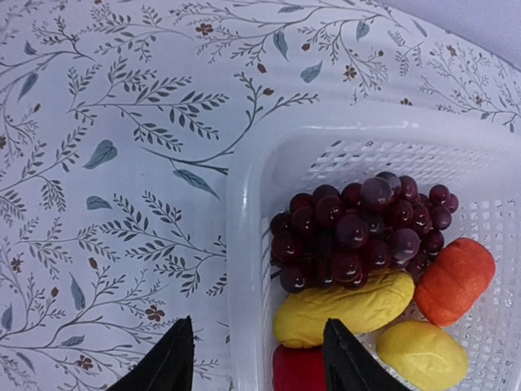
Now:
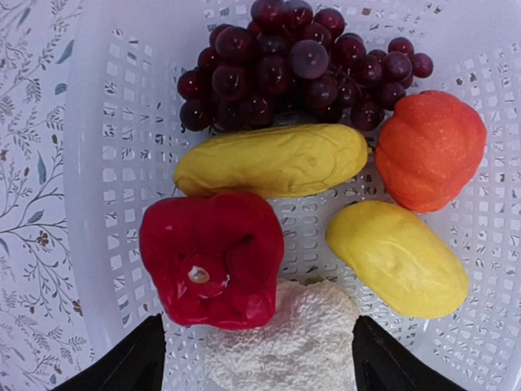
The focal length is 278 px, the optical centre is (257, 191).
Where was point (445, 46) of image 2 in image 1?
[469, 186]
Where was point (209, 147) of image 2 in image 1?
[310, 309]
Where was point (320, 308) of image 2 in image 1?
out of view
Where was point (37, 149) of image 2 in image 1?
[70, 269]
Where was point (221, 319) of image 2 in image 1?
out of view
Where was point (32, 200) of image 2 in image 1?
[68, 323]
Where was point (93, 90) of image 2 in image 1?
[257, 309]
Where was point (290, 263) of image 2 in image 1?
hidden
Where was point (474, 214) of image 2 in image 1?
[474, 314]
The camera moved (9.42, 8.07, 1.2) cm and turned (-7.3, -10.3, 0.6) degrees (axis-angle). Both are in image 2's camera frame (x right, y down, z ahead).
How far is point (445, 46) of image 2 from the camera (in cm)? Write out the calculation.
Match in image 1: (469, 186)
Lens distortion: too large to triangulate
Depth ≈ 16.1 cm
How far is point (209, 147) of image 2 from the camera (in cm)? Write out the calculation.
Match in image 1: (310, 309)
Lens distortion: too large to triangulate
Depth ≈ 15.8 cm
